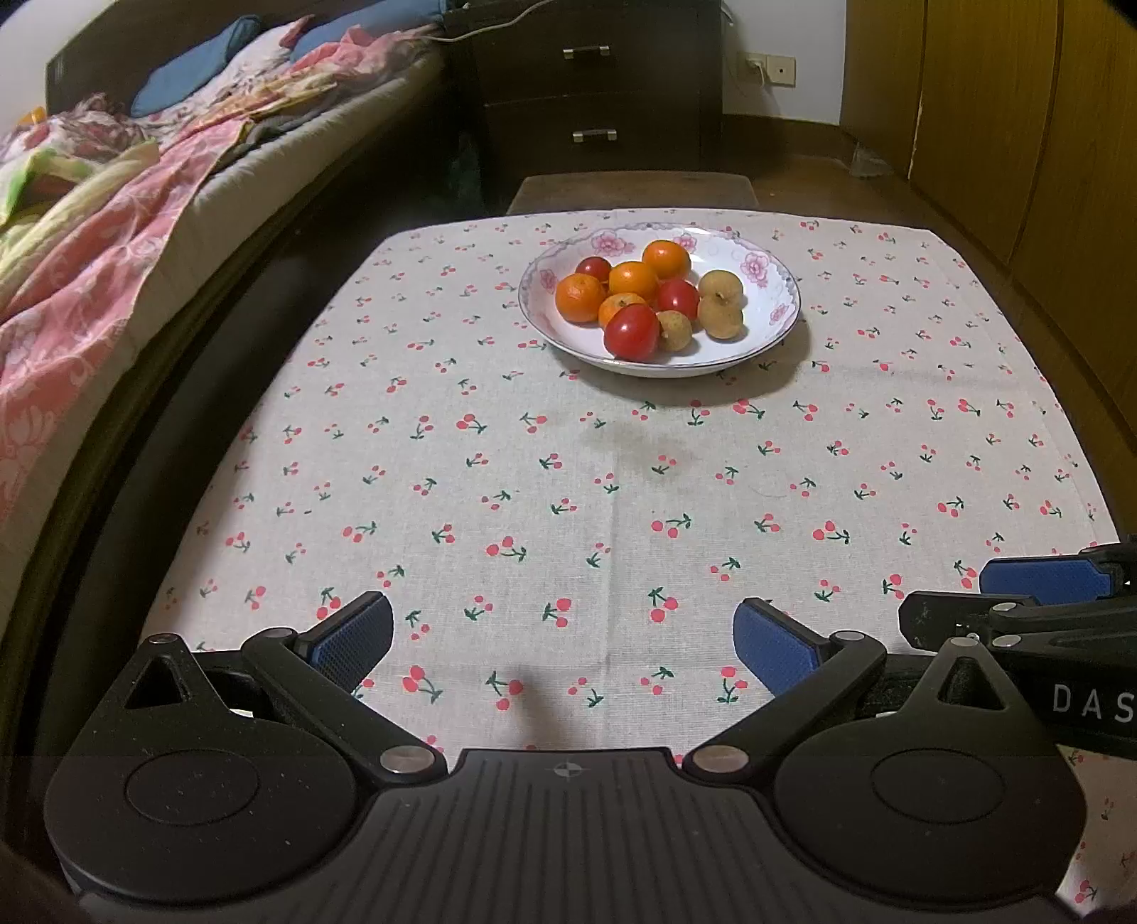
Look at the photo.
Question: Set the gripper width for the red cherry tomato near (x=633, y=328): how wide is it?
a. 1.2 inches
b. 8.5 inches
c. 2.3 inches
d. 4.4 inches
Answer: a

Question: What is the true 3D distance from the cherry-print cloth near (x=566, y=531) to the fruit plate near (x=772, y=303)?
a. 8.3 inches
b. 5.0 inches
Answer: a

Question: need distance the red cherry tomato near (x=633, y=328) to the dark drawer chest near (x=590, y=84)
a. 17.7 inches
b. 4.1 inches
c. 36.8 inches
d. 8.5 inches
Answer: c

